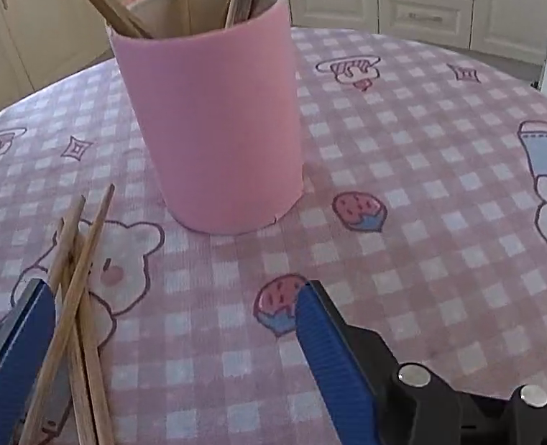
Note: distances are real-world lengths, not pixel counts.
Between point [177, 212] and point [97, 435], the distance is twelve centimetres.
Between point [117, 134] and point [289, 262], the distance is seventeen centimetres.
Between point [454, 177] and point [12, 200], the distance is twenty-seven centimetres.
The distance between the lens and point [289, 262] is twenty-one centimetres.
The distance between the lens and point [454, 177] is twenty-four centimetres.
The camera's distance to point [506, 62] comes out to one hundred fifty-six centimetres.
